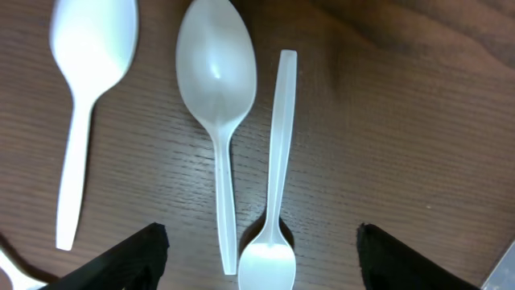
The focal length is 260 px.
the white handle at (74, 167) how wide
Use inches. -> Looks like 0.5in.
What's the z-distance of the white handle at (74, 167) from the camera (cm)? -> It's roughly 14.9cm from the lens.
